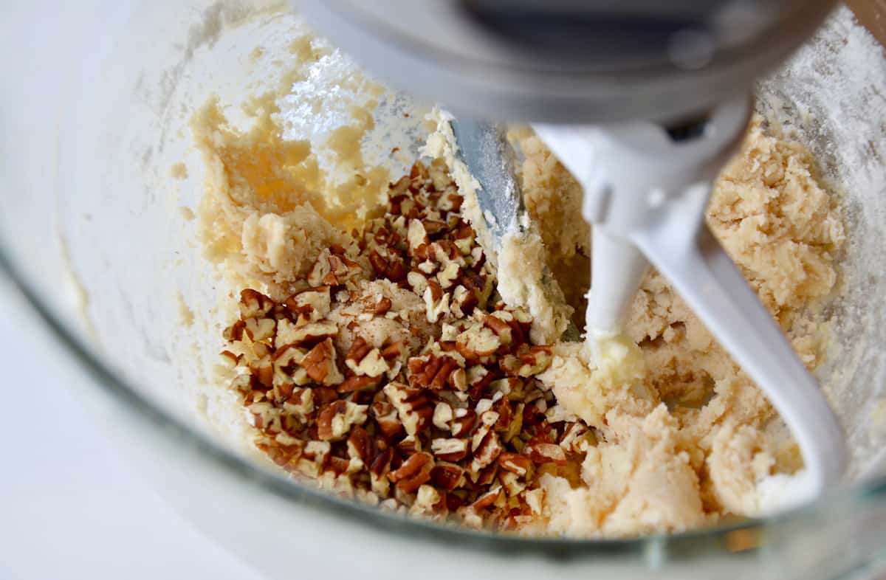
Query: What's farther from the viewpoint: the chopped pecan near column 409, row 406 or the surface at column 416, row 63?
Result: the chopped pecan near column 409, row 406
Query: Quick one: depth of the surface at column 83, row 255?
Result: 306 mm
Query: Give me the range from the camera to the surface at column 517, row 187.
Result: 344 mm
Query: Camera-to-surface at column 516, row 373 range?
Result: 329 mm
